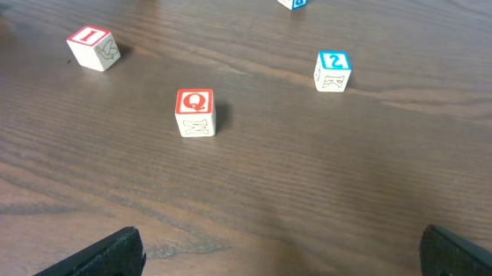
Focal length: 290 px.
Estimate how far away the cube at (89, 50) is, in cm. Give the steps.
True span ≈ 4.2 cm
Edges: (77, 58), (113, 38)
Apparent span = √((113 - 77)² + (58 - 38)²) = 41 px
Distance = focal length · true span / apparent span = 290 · 4.2 / 41 = 29.7 cm
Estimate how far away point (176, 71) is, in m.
0.306
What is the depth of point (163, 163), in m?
0.238
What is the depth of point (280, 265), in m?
0.198
